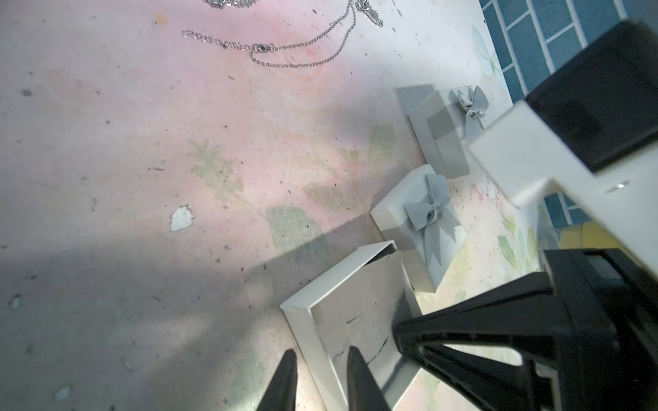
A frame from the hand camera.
The lateral offset of the grey felt insert at <357, 314> from the gripper fingertips is 1.9 centimetres right.
Counting only the direction the gripper points, the grey felt insert at <357, 314> is ahead of the jaw tips by 2.5 centimetres.
